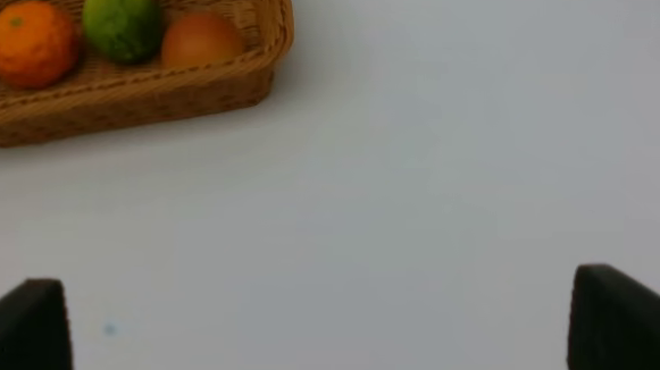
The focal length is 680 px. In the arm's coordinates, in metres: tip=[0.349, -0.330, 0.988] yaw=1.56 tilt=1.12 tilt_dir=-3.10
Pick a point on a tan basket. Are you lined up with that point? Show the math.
Tan basket: pixel (217, 89)
Going straight down, the gripper lands: below the picture
Gap right in the picture ≈ -0.091 m
Gap up in the picture ≈ 0.310 m
Picture right, in the arm's axes = (cos(yaw), sin(yaw)) = (cos(1.56), sin(1.56)) = (0.011, 1.000)
Picture up, in the arm's axes = (-sin(yaw), cos(yaw)) = (-1.000, 0.011)
Move = gap right × picture right + gap up × picture up = -0.091 × (0.011, 1.000) + 0.310 × (-1.000, 0.011) = (-0.311, -0.088) m
New position = tip + move = (0.349, -0.330) + (-0.311, -0.088) = (0.038, -0.418) m
Length of the move = √((-0.311)² + (-0.088)²) = 0.323 m
Lined up (within 0.02 m)? 0.323 ≥ 0.02, so no
